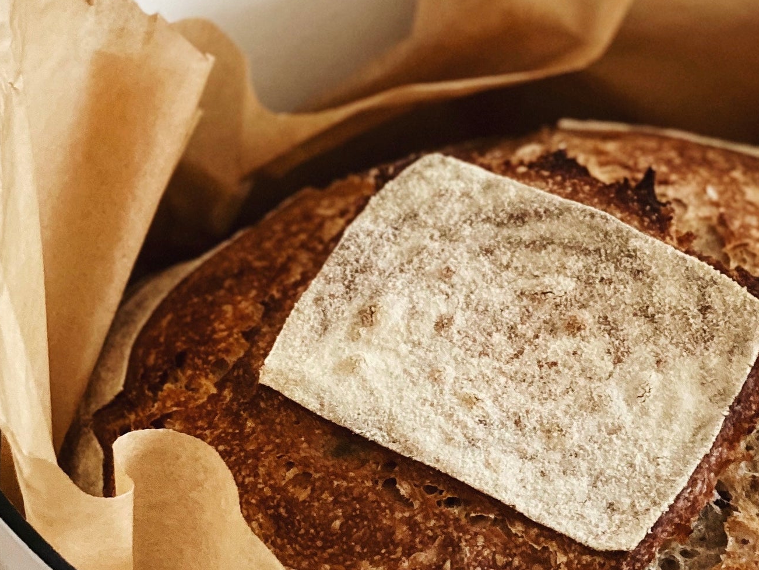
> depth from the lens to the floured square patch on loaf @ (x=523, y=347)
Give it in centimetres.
45.0 centimetres.
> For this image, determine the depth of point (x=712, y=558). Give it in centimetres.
43.8 centimetres.
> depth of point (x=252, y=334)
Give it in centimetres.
47.0 centimetres.
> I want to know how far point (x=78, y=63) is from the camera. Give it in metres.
0.450 metres.
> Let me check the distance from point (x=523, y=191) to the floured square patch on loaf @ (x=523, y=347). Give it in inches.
1.7 inches.
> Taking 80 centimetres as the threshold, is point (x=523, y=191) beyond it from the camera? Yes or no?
No.
